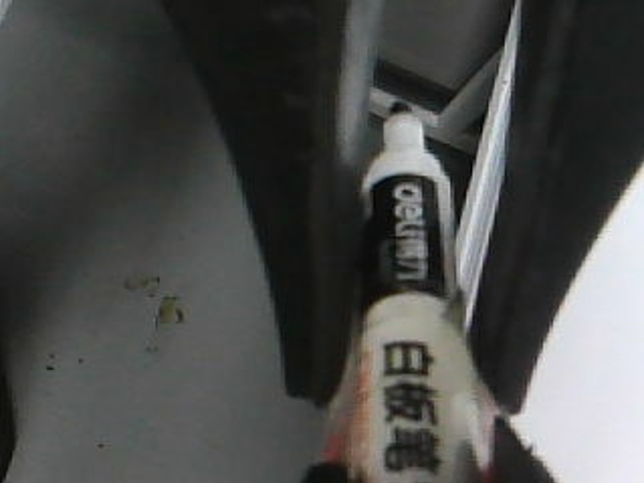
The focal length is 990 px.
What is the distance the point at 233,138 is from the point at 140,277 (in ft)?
3.609

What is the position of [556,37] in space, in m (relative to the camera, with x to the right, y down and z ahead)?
(0.027, -0.024, 0.114)

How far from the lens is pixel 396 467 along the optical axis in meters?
0.108

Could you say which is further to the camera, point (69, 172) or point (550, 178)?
point (69, 172)

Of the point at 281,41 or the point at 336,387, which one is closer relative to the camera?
the point at 281,41

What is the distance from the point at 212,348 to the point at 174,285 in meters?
0.089

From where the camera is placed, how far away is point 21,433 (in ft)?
3.651

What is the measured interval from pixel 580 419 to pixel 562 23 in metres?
0.346

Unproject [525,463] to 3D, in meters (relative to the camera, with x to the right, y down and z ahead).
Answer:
(0.022, 0.024, 0.105)

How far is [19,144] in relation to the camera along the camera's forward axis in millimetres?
1215

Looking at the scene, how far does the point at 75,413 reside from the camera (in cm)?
113.8

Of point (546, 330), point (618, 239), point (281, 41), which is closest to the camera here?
point (281, 41)

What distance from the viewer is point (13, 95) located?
123.1 cm

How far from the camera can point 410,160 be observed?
0.549 feet

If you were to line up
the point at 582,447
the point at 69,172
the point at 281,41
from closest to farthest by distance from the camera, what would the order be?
the point at 281,41 → the point at 582,447 → the point at 69,172

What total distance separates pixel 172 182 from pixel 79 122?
0.130 m

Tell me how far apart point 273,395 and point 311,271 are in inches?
42.81

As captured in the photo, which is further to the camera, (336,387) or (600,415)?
(600,415)

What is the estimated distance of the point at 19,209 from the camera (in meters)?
1.191

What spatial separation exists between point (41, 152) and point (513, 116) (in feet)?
3.791

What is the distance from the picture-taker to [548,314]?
13.8 centimetres

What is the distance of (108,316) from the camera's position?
1.183m

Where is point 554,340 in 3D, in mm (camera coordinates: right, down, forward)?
(110, 47, 463)
